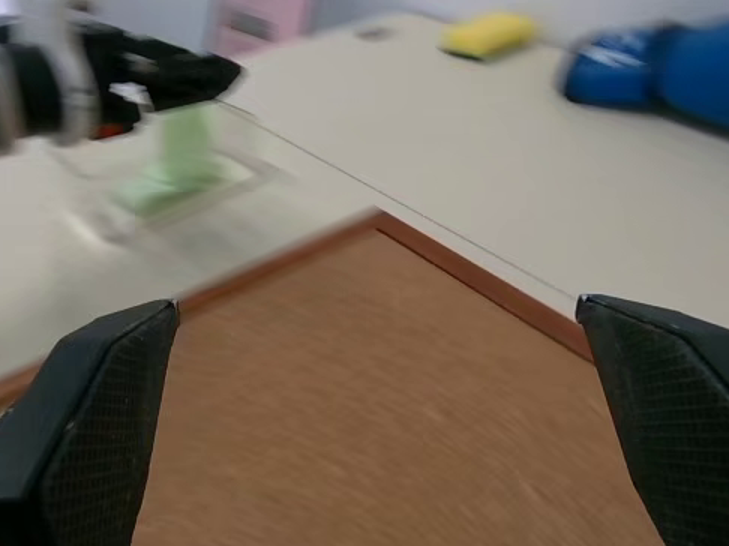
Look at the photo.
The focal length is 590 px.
delta depth the green note located at x=180, y=159 vs the spot at x=474, y=536?
(A) 24.7 cm (B) 8.9 cm (C) 17.6 cm (D) 12.5 cm
A
i need the depth for the spot at x=473, y=504
(A) 100.5 cm (B) 12.4 cm (C) 50.0 cm (D) 24.9 cm
D
What distance is the spot at x=414, y=17 from the camera at?
(A) 88.0 cm (B) 54.6 cm (C) 33.8 cm (D) 21.0 cm
A
does the spot at x=381, y=468 exceed 50 cm in distance from the camera
(A) No (B) Yes
A
